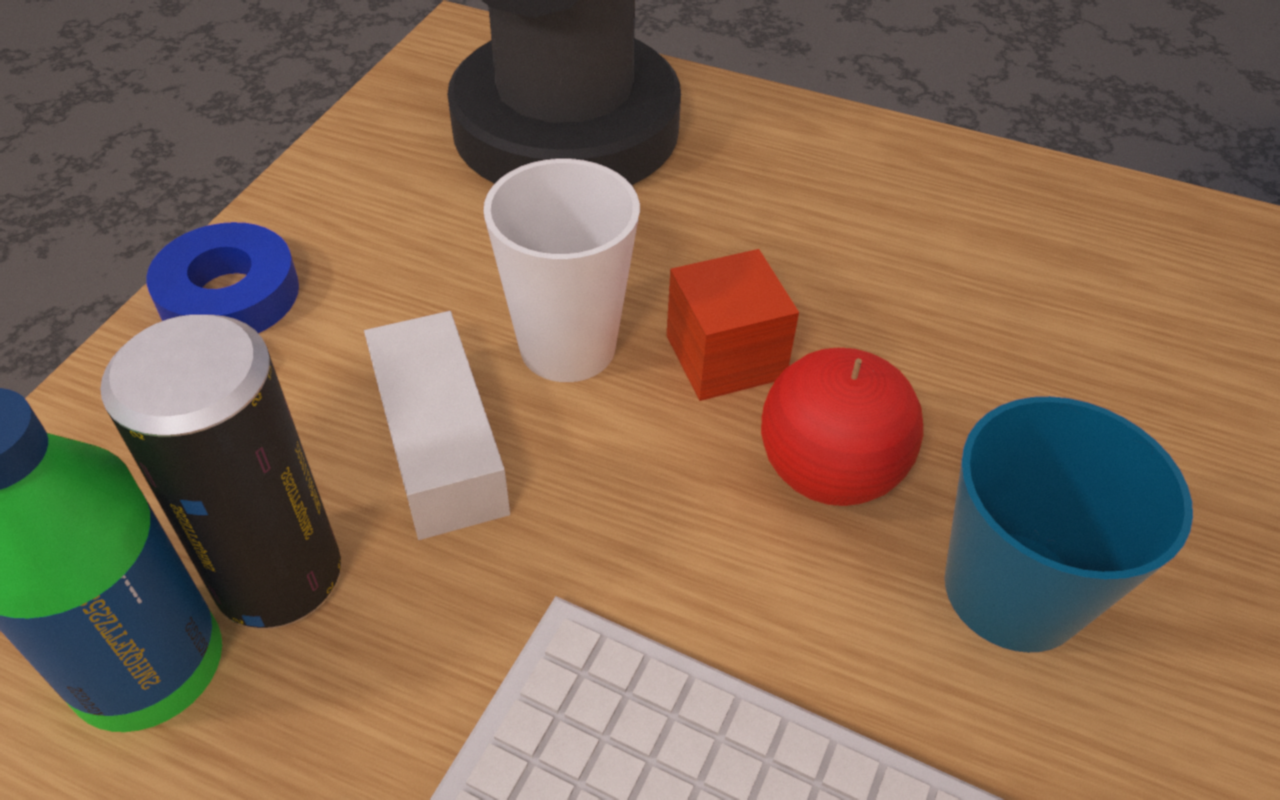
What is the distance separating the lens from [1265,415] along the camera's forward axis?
51.9 cm

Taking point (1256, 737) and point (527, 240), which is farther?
point (527, 240)

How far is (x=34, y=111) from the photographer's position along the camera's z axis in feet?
5.534

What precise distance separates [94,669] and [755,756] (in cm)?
23.5

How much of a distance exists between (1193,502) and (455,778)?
1.140 ft

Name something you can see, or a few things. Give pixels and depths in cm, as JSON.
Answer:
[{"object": "cube", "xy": [730, 323], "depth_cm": 48.6}]

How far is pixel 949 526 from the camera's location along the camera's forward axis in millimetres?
472

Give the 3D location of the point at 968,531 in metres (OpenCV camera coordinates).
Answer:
(0.124, 0.050, 0.398)

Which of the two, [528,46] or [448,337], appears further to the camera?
[528,46]

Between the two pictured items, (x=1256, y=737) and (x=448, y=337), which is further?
(x=448, y=337)

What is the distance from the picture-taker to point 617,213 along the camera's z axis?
49.3 cm

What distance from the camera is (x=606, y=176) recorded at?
487 millimetres

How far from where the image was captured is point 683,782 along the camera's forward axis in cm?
37.8

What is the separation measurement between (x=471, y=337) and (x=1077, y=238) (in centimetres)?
34.6

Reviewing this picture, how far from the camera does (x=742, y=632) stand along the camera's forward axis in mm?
436

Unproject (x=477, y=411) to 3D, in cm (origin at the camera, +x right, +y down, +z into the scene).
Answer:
(-7.1, 0.5, 46.4)

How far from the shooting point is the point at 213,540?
0.377 meters

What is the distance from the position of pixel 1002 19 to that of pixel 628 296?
1.661m
